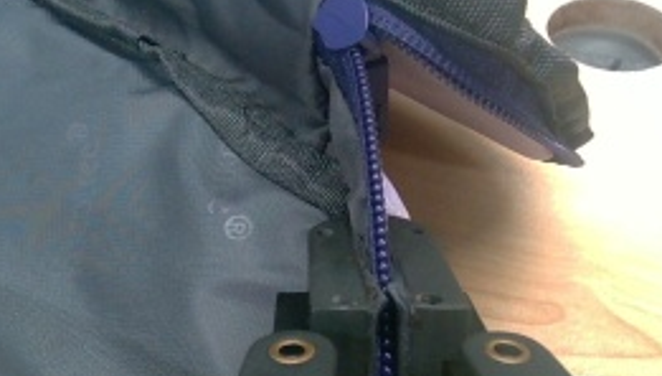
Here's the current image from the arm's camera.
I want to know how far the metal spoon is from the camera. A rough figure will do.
Not in this picture.
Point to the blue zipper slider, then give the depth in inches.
(341, 16), 4 in
